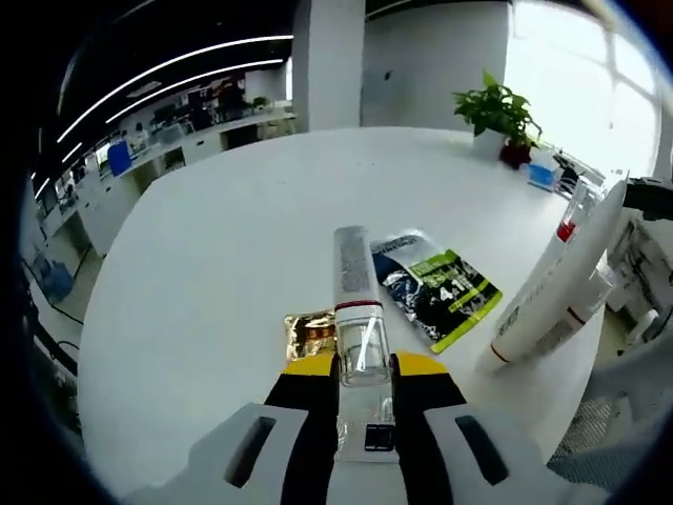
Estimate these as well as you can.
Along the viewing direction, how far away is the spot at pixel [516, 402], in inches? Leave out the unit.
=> 5.1
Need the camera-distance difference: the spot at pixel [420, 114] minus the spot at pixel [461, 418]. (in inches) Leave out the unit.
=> 86.9
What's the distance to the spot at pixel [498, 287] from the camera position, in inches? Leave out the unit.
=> 9.2
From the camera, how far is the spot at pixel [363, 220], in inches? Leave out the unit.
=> 12.8
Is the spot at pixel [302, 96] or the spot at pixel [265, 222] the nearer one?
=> spot at pixel [265, 222]
